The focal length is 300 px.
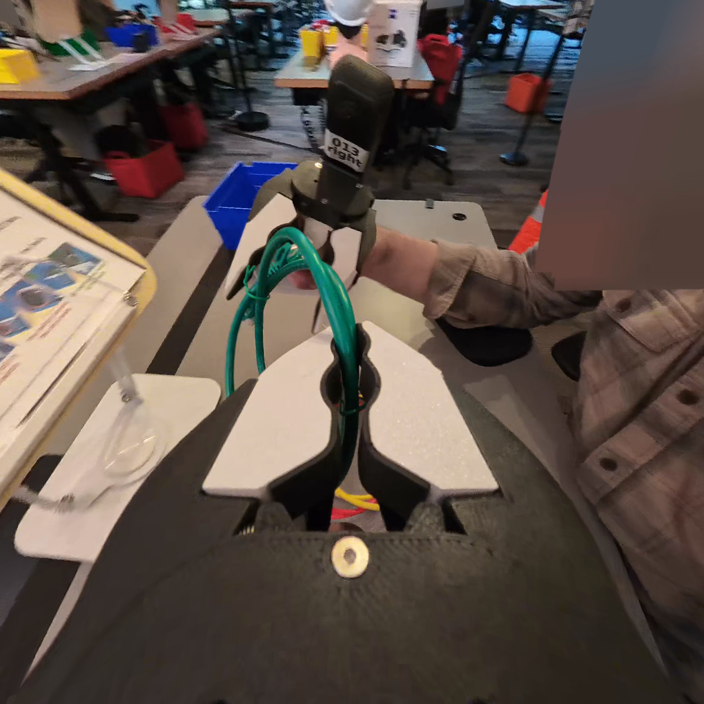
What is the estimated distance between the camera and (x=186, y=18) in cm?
261.9

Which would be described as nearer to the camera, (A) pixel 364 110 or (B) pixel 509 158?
(A) pixel 364 110

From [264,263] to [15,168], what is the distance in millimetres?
4200

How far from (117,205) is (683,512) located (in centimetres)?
312.1

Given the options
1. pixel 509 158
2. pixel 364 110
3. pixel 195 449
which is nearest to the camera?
pixel 195 449

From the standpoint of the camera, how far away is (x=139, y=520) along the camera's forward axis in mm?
58

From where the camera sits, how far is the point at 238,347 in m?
0.486

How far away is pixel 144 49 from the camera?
2.106m

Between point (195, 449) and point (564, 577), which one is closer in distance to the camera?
point (564, 577)

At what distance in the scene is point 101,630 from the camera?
0.044 metres

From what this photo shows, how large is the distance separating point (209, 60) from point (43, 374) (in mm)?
4530

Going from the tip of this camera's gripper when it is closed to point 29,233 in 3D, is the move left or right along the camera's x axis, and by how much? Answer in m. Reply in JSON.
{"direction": "left", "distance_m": 0.300}

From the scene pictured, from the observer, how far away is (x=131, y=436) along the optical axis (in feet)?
1.260

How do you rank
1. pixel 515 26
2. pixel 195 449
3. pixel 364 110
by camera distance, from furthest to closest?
pixel 515 26 → pixel 364 110 → pixel 195 449

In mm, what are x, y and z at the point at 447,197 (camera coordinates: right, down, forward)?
(755, -1221, 2327)

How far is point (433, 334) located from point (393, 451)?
45.4 cm

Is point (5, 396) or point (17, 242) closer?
point (5, 396)

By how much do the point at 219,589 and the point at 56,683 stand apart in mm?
22

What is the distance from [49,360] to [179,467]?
0.915 ft

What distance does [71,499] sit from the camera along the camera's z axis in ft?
1.074

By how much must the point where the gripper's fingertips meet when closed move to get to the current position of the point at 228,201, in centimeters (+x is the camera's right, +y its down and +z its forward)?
(-27.0, -32.0, 50.5)

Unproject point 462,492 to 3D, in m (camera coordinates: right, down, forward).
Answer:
(0.023, 0.030, 0.062)

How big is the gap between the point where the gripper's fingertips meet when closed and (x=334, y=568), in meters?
0.105

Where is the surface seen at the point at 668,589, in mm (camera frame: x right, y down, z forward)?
(290, 218, 271)

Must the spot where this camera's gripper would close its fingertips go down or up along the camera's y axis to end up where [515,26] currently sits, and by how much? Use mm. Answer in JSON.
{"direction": "up", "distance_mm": 5256}

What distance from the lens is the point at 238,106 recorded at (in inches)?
142.19

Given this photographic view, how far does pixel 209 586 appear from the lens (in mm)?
46
